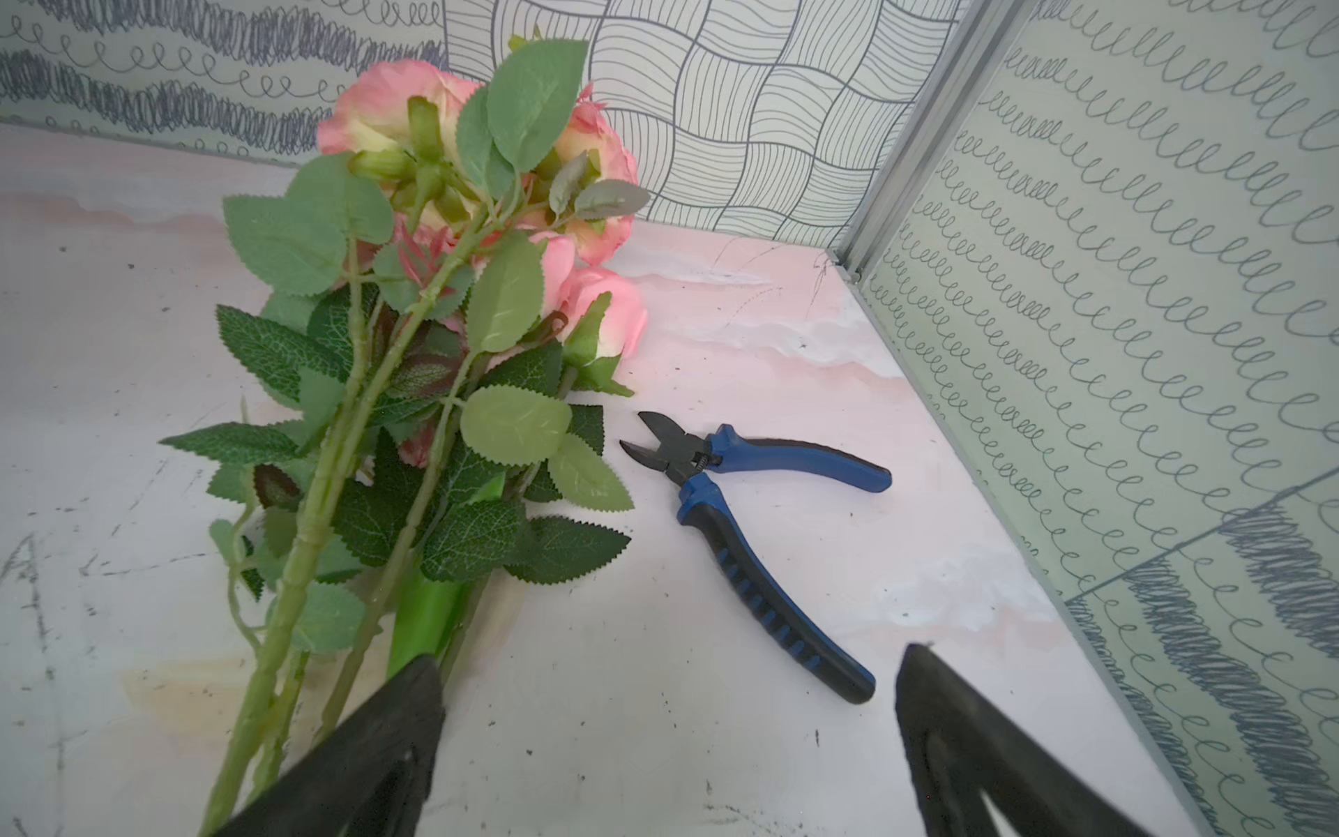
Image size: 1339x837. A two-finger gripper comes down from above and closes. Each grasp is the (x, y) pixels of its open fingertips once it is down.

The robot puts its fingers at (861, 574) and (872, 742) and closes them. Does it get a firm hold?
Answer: No

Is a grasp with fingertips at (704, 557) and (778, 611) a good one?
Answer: No

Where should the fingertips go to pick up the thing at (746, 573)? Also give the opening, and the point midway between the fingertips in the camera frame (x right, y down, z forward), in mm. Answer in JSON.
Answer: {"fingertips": [[713, 614], [764, 556]], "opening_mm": 39, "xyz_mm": [35, 74, 213]}

